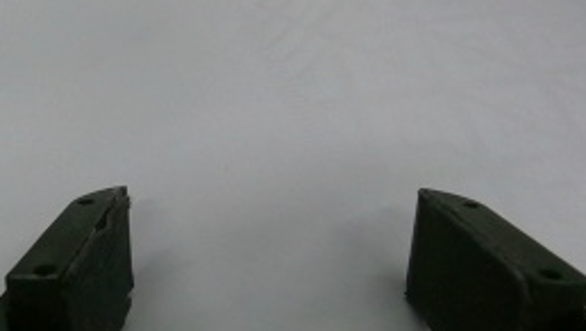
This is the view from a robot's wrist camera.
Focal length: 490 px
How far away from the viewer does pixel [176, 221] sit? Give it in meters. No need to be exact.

0.12 m

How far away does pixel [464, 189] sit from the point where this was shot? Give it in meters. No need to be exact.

0.13 m

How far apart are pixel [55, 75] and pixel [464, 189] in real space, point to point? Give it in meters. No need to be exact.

0.12 m

